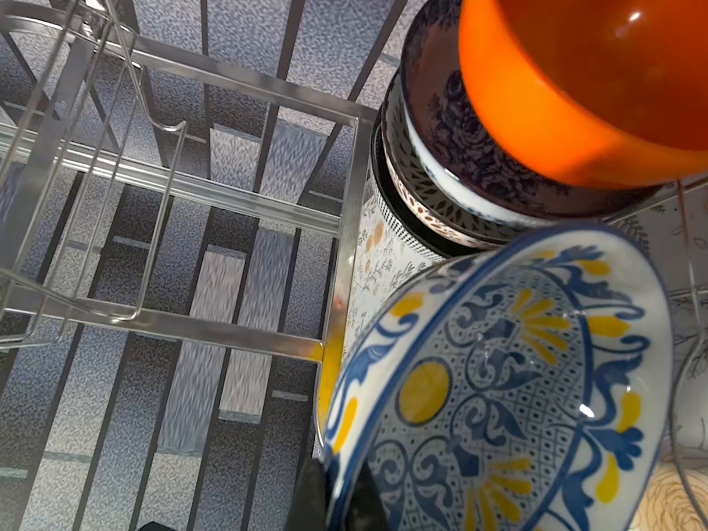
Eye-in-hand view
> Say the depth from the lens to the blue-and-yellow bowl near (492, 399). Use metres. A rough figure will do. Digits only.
0.15
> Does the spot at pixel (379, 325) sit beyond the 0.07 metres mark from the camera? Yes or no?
yes
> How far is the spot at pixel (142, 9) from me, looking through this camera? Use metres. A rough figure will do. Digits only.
0.41
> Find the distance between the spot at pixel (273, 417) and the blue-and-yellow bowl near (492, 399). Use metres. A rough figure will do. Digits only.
0.66
